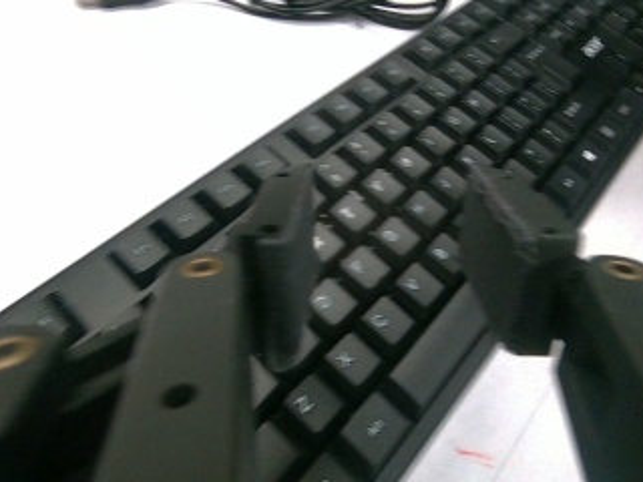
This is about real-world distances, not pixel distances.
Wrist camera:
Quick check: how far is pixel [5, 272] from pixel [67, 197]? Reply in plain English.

~3.6 cm

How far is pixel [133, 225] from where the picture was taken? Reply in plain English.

Roughly 16.3 cm.

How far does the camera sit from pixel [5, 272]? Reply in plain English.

About 17.0 cm from the camera.

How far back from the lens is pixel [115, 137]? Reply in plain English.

It's 20.6 cm away.

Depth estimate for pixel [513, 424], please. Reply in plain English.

15.4 cm or so.

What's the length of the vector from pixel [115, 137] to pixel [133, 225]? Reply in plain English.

roughly 6.5 cm

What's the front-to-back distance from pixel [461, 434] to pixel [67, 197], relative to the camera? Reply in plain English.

3.6 cm, approximately.

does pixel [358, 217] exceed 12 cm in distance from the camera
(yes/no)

yes

